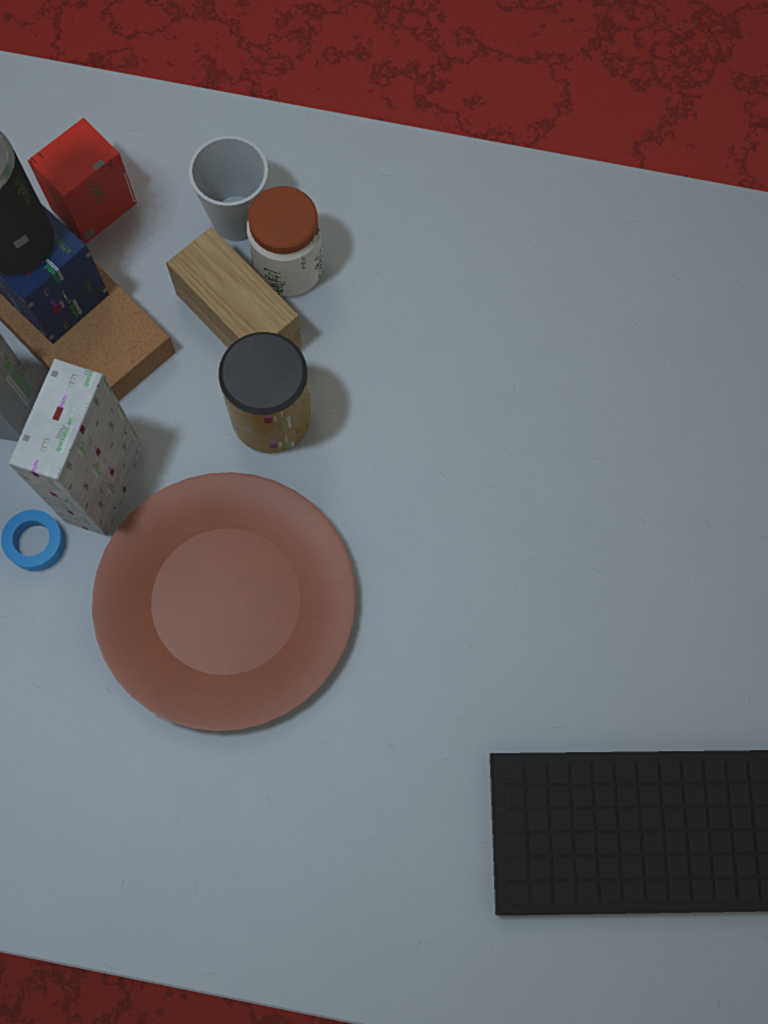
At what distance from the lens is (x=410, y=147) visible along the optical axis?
1110 millimetres

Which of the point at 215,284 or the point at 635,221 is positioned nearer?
the point at 215,284

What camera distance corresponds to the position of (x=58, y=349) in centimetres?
100.3

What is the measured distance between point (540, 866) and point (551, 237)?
586mm

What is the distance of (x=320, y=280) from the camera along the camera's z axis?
106.9 centimetres

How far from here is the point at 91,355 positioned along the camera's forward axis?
1002 mm

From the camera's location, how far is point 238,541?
99.5 centimetres

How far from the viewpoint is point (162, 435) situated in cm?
102.3

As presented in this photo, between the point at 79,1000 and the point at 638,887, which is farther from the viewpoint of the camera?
the point at 79,1000

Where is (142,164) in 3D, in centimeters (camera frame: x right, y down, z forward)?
(-23.7, -34.1, 109.6)

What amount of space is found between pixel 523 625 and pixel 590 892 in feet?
0.748

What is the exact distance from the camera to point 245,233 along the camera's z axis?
1062mm

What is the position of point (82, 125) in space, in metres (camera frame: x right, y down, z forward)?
(-0.272, -0.349, 1.008)

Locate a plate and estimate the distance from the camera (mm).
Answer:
(223, 601), 980 mm

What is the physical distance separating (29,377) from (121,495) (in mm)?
134

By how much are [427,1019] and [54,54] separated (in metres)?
1.742

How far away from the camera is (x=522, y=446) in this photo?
1.030 m

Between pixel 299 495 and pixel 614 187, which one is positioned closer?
pixel 299 495

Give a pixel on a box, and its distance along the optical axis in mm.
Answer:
[78, 447], 851 mm
